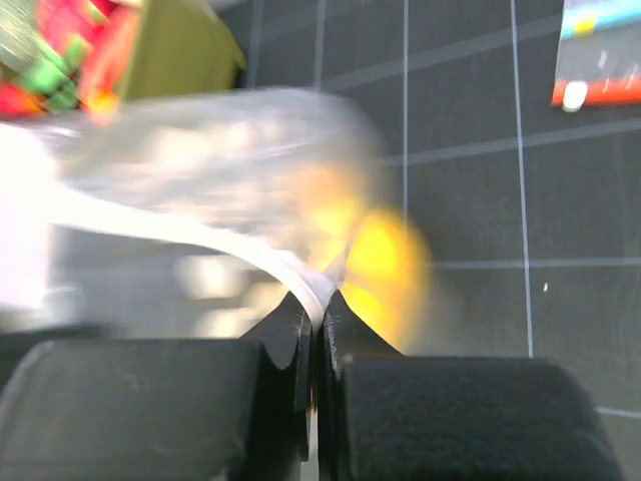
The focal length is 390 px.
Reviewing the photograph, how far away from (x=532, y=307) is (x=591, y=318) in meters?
0.040

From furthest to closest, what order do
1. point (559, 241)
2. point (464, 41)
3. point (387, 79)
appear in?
1. point (387, 79)
2. point (464, 41)
3. point (559, 241)

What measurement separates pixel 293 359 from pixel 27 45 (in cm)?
63.7

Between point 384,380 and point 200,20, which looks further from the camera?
point 200,20

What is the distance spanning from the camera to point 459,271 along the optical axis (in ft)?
1.149

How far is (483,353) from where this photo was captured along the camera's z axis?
1.076 feet

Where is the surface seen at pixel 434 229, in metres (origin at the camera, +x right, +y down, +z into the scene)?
(0.105, -0.009, 0.368)

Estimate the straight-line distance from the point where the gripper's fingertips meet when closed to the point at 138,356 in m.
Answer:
0.116

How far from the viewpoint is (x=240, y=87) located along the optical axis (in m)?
0.535

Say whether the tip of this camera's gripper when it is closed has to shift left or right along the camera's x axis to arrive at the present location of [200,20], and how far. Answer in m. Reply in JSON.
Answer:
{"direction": "left", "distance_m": 0.137}

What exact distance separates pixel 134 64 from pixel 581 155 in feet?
1.349

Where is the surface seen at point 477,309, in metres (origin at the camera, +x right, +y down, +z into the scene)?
(0.134, 0.060, 0.337)

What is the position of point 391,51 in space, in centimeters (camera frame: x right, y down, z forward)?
(7.6, -20.7, 42.9)

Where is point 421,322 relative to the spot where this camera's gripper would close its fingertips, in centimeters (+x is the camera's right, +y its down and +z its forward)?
(9.3, 5.7, 20.9)

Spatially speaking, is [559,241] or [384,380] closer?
[384,380]

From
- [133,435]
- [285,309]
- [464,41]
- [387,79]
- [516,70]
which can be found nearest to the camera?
[133,435]

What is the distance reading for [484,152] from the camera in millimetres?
359

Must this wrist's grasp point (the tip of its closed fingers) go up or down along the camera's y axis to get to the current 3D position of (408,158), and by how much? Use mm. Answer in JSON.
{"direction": "up", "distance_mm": 99}

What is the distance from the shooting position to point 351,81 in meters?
0.447

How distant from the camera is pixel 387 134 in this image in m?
0.411

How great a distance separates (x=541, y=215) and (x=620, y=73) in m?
0.129

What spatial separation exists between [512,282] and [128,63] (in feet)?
1.322

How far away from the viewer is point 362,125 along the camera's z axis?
42.9 cm

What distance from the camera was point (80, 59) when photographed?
48.6 cm

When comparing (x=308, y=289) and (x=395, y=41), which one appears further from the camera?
(x=395, y=41)

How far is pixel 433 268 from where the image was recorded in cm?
36.2

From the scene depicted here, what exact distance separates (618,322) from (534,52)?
0.242m
